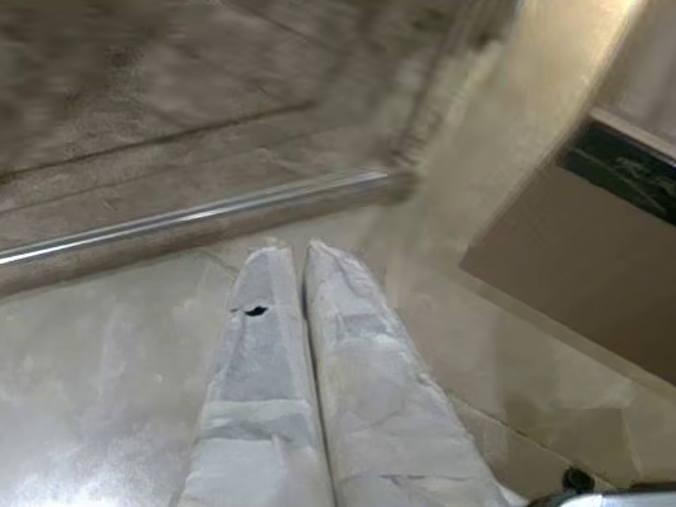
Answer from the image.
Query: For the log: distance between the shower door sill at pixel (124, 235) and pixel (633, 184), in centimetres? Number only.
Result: 50
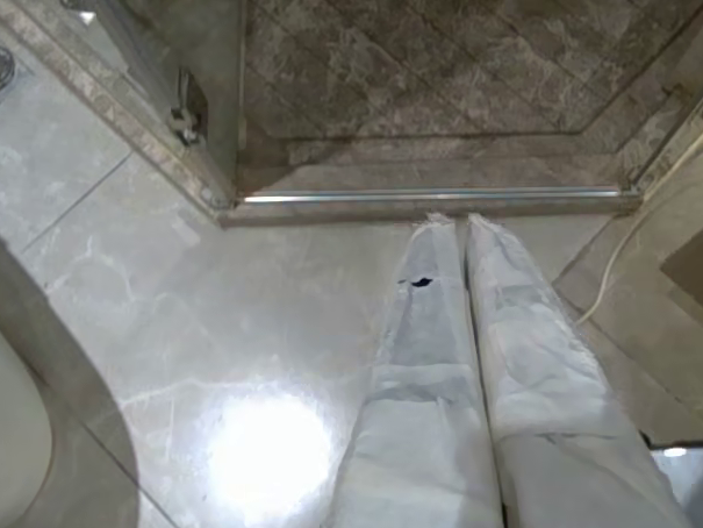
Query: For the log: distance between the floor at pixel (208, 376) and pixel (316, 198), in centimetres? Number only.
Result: 28
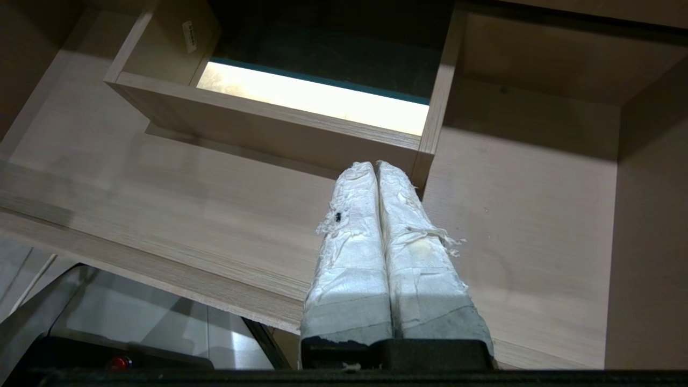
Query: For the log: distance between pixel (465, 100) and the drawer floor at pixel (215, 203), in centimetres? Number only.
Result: 39
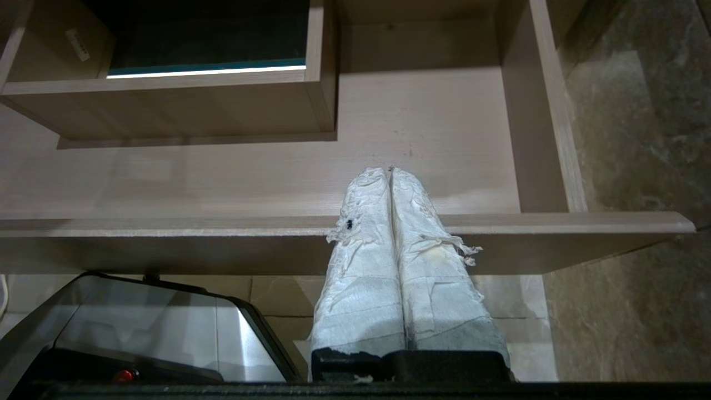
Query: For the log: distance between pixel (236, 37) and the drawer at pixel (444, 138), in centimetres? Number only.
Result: 41
